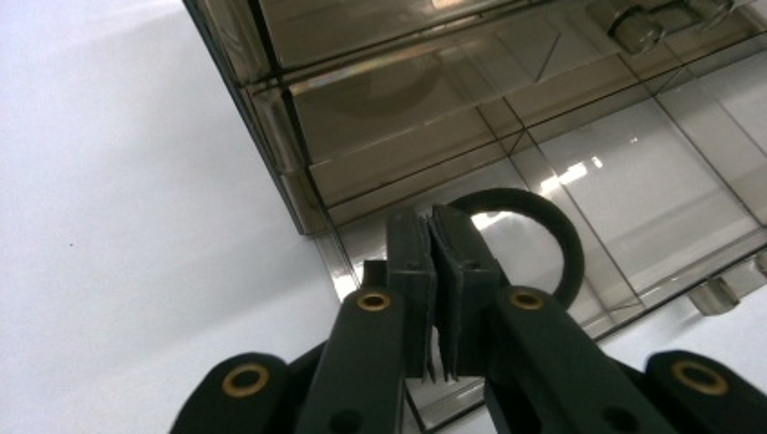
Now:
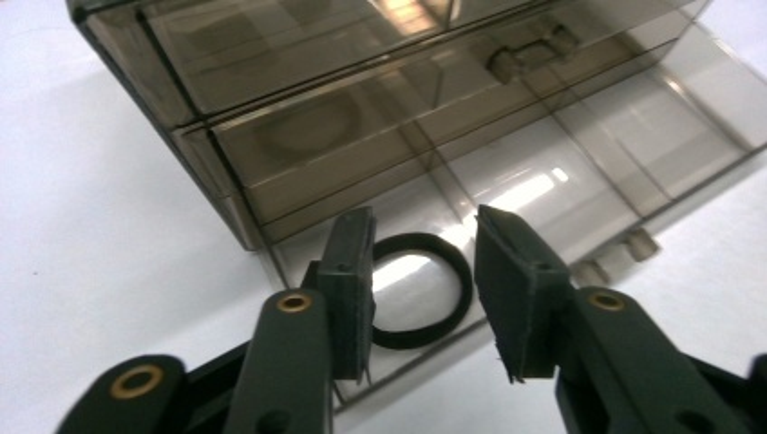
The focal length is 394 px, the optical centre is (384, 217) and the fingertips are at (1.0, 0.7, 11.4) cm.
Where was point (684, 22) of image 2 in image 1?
out of view
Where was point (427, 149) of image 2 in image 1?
[513, 131]
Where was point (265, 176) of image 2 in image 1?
[335, 150]
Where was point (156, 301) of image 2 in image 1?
[200, 285]
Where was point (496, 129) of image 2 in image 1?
[591, 111]
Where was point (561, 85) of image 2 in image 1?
[674, 62]
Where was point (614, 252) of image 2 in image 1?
[739, 267]
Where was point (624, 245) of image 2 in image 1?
[753, 259]
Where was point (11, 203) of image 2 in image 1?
[48, 165]
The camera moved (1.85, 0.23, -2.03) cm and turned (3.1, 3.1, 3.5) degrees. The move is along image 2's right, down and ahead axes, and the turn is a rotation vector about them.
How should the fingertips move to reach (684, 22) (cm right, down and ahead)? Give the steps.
Match in image 1: out of view, so can't triangulate
Estimated depth ≈ 19.0 cm
Right of the camera ≈ 14.7 cm
Down from the camera ≈ -9.5 cm
From the fingertips = (right, down, depth) - fingertips = (14.7, -9.5, 19.0) - (1.0, 0.7, 11.4) = (13.7, -10.2, 7.6) cm
If I closed now, would that point be between the fingertips? no
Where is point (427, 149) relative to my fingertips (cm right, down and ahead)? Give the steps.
Match in image 1: (513, 131)
Lens distortion: small
Corrected for the turn = (513, 131) rotated by (-3.1, -3.1, -3.5) degrees = (484, 147)
Parallax in x = 484 - 427 = 57 px
Pixels from centre = 484 - 384 = 100 px
Depth = (focal length * move right - pixels from centre * move ahead) / parallax = (394 * 1.85 - 100 * (-2.03)) / 57 = (728.9 - (-203)) / 57 = 931.9 / 57 = 16.3 cm
Right of the camera = (x - centre x) * depth / focal length = (427 - 384) * 16.3 / 394 = 1.8 cm
Down from the camera = (y - centre y) * depth / focal length = (149 - 217) * 16.3 / 394 = -2.8 cm
From the fingertips = (right, down, depth) - fingertips = (1.8, -2.8, 16.3) - (1.0, 0.7, 11.4) = (0.8, -3.5, 4.9) cm
If I closed now, would that point be between the fingertips? no
